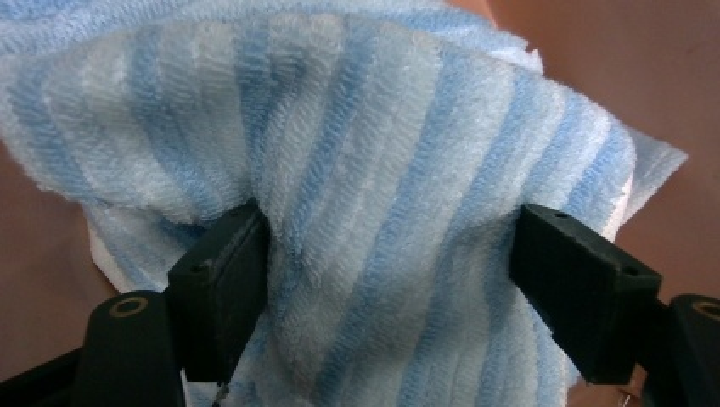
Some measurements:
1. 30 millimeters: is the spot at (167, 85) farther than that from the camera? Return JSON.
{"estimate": true}
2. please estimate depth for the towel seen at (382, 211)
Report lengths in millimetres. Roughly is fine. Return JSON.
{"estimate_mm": 85}
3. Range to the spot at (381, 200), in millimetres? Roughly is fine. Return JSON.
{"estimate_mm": 85}
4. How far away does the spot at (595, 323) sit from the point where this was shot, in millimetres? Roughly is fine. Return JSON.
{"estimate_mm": 68}
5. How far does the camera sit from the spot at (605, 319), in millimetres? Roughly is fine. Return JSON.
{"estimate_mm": 66}
